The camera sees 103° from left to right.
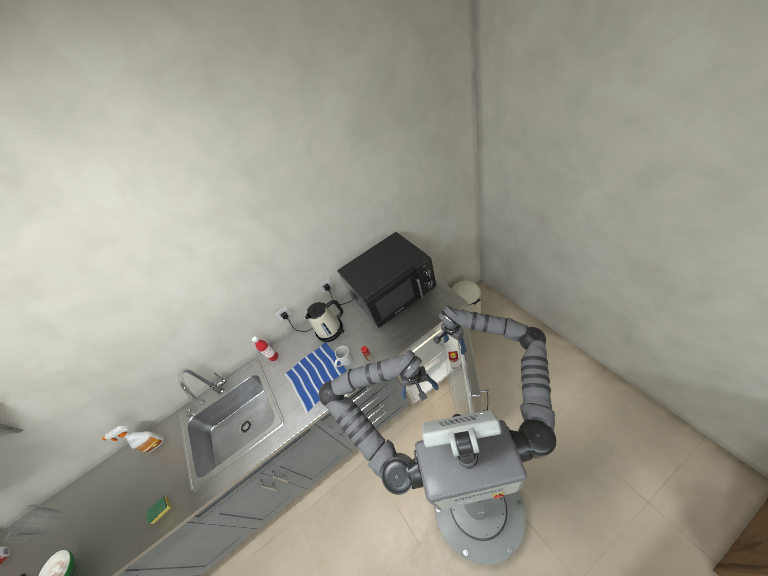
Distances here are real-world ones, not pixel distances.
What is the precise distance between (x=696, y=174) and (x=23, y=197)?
241.3cm

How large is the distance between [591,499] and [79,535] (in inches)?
108.30

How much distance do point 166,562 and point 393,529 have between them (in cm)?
126.6

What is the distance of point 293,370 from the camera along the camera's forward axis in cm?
182.8

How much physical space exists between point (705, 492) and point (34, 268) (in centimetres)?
337.2

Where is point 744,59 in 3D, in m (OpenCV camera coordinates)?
(1.091, -0.692, 0.934)

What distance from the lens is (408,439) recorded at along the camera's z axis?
2285 millimetres

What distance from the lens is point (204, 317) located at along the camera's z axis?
162.9 centimetres

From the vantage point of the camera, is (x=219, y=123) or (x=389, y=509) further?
(x=389, y=509)

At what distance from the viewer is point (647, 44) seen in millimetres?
1091

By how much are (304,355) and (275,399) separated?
0.288 m

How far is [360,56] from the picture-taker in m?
1.363

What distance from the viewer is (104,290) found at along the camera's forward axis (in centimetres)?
130.6

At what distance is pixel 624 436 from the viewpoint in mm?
1977

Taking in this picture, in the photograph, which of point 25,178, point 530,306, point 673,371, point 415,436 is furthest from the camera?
point 530,306

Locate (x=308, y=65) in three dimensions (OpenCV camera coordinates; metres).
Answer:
(-0.311, -0.918, 1.273)

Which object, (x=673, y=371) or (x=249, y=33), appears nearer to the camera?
(x=249, y=33)

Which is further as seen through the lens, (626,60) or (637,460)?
(637,460)

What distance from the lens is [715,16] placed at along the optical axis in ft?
3.059

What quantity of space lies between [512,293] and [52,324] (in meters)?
2.897

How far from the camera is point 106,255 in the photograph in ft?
4.079

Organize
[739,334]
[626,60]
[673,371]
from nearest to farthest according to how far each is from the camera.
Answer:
[626,60]
[739,334]
[673,371]

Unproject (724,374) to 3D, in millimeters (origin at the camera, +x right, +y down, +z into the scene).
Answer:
(1720, 437, 1559)
